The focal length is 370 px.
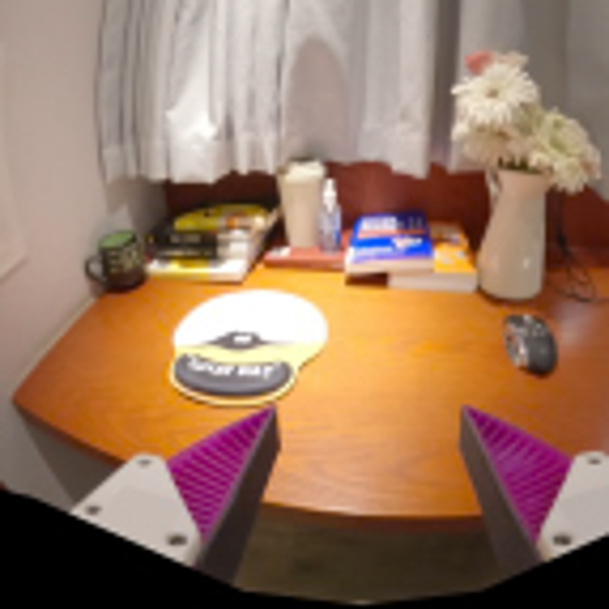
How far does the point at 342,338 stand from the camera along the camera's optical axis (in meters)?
0.522

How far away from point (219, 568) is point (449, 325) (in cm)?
50.5

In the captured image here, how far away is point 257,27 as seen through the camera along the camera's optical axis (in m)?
0.462

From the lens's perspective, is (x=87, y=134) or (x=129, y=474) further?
(x=87, y=134)

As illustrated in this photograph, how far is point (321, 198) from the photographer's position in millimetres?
661

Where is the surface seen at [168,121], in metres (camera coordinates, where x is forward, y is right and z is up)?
(0.540, -0.240, 0.295)

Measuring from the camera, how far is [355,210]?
77.3 cm

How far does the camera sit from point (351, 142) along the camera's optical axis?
0.652 meters

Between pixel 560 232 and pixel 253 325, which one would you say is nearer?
pixel 253 325

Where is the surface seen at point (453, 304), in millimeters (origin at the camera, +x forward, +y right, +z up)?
(561, 235, -3)

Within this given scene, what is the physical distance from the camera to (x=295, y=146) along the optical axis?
0.612 m

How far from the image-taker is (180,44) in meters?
0.482

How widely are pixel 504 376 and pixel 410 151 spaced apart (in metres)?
0.368

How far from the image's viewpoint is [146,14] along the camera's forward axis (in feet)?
1.586

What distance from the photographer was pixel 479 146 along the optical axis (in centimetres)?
44.7

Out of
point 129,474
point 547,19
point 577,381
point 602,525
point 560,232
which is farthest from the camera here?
point 560,232

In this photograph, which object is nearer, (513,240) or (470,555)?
(513,240)

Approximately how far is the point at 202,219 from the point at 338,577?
1049 millimetres

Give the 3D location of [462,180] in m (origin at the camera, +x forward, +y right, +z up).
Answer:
(0.685, 0.319, 0.252)

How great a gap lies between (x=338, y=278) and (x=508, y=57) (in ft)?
1.538

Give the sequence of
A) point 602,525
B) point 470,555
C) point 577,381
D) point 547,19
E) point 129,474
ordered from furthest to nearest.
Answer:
point 470,555
point 547,19
point 577,381
point 129,474
point 602,525

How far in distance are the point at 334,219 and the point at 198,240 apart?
10.55 inches

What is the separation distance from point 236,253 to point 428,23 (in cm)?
51.4
